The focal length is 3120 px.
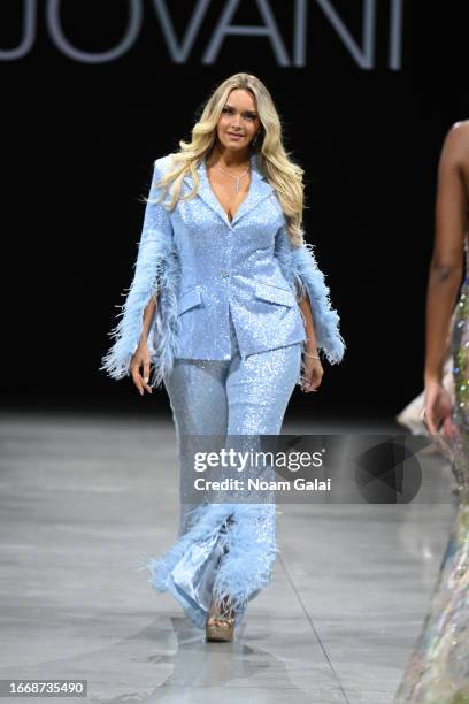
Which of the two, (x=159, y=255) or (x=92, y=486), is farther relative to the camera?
(x=92, y=486)

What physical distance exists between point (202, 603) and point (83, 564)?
6.41ft

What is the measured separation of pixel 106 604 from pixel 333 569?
153 cm

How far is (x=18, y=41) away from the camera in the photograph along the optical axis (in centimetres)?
2114

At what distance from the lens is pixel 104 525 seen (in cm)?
1141

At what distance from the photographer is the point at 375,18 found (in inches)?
810

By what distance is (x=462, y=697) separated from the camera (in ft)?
15.9

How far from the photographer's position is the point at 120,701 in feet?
21.4

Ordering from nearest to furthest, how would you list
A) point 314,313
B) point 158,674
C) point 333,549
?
point 158,674 < point 314,313 < point 333,549

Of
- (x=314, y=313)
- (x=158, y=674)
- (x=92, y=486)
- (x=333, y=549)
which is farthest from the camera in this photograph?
(x=92, y=486)

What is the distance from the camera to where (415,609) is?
8.71 m

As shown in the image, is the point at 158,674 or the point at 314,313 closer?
the point at 158,674

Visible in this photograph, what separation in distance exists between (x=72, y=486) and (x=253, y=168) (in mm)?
5364

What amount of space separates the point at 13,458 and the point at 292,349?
7.41m

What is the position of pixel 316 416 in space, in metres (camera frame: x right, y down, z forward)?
(0.57, 0.45, 21.50)

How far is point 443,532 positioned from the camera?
1178cm

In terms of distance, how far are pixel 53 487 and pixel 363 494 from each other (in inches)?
52.3

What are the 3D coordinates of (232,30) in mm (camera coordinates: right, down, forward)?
(-11, -2136, 20750)

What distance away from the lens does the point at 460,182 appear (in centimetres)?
490

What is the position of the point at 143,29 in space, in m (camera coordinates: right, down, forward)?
(-0.62, -2.21, 21.34)

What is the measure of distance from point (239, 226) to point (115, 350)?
0.45 m

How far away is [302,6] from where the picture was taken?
2048 cm
